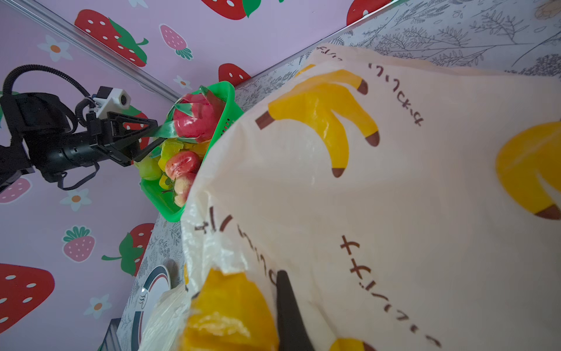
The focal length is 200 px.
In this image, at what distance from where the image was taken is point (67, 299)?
0.55 metres

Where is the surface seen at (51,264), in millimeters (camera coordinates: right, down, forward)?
(-615, 240, 533)

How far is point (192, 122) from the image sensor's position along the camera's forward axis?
377 millimetres

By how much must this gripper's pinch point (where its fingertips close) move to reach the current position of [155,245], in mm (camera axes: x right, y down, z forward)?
(-369, 161, 500)

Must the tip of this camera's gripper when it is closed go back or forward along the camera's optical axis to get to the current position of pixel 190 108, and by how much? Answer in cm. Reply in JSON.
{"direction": "forward", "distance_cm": 27.4}

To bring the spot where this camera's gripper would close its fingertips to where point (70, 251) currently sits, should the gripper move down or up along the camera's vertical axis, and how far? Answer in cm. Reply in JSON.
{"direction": "down", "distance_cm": 16.7}

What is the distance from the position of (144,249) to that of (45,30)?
656 mm

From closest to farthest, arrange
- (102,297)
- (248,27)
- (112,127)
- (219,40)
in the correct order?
(112,127) < (248,27) < (219,40) < (102,297)

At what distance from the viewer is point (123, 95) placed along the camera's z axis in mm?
412

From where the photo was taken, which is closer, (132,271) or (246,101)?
(246,101)

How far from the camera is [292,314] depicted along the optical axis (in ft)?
0.22

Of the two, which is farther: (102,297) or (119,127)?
(102,297)

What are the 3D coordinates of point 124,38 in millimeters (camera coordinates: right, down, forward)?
(-433, -351, 556)

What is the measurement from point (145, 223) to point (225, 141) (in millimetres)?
731

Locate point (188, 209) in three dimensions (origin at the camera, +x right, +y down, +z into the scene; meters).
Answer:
(-0.045, 0.018, 0.099)

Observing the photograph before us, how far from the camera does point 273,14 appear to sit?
0.39 metres

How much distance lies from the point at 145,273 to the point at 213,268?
666mm

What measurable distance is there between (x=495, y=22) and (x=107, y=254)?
947 millimetres

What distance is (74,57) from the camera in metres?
0.57

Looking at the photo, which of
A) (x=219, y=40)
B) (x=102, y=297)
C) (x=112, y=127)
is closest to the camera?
(x=112, y=127)

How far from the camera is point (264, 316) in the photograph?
0.211ft

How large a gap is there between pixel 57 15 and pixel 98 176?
1.385ft

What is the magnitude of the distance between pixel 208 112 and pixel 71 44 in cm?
55.5

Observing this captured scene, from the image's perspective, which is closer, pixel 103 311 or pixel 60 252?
pixel 60 252

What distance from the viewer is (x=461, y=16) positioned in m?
0.23

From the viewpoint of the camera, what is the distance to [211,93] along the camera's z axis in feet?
1.31

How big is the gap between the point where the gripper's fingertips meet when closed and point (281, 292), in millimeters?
19
